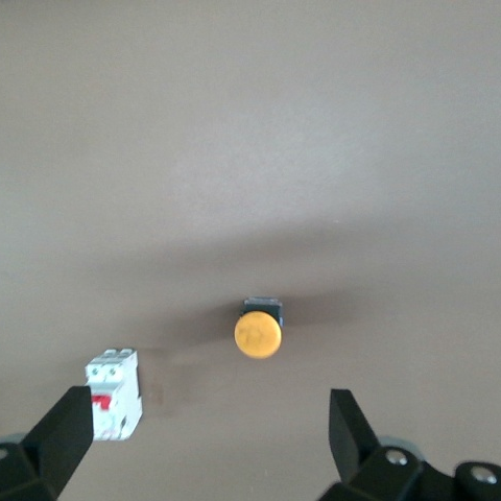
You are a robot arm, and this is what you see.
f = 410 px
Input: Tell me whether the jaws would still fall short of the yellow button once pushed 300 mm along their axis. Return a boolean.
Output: false
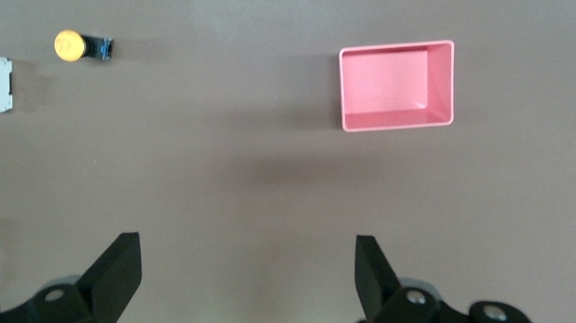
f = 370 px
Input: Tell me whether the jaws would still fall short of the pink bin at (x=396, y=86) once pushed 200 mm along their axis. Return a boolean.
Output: true
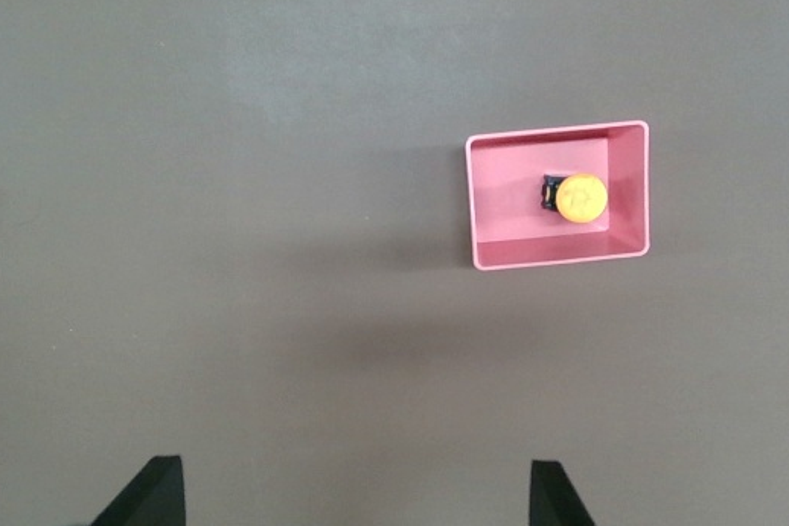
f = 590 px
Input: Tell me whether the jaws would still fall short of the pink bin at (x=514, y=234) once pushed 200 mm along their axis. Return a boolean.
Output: true
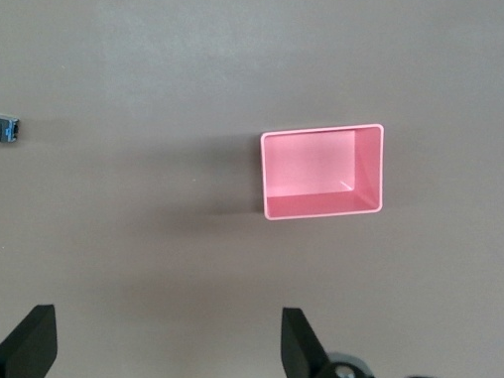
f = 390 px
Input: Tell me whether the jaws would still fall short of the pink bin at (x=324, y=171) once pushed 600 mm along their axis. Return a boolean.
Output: false
